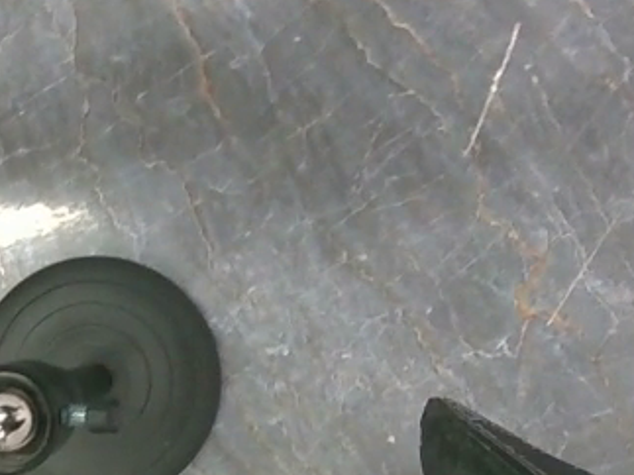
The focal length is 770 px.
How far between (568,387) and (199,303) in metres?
0.179

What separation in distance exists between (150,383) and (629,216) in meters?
0.241

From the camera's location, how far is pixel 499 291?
1.233 feet

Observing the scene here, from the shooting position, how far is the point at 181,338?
34.4 centimetres

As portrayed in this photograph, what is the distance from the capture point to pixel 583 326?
380mm

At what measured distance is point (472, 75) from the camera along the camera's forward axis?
1.270 ft

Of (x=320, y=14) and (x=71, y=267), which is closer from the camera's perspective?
(x=71, y=267)

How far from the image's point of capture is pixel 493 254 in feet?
1.239

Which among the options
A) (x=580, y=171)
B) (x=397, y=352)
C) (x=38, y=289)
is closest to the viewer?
(x=38, y=289)

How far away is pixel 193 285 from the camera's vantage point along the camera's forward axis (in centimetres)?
35.4

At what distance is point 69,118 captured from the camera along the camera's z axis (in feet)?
1.163

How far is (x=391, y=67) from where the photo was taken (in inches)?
15.02

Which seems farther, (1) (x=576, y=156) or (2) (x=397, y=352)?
(1) (x=576, y=156)

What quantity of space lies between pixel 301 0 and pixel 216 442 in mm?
212

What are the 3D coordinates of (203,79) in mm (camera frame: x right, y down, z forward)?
(-54, -74, 367)

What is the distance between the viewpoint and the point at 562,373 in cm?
37.5

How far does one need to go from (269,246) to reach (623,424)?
18.7cm

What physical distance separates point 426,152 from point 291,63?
7.6 centimetres

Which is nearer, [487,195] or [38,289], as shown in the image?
[38,289]

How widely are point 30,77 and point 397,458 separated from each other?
0.248 m

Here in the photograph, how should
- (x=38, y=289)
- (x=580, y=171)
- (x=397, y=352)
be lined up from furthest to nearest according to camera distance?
(x=580, y=171)
(x=397, y=352)
(x=38, y=289)

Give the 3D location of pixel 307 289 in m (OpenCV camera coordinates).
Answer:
(-0.005, 0.025, 0.362)

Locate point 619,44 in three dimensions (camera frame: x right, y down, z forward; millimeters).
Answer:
(143, -92, 400)
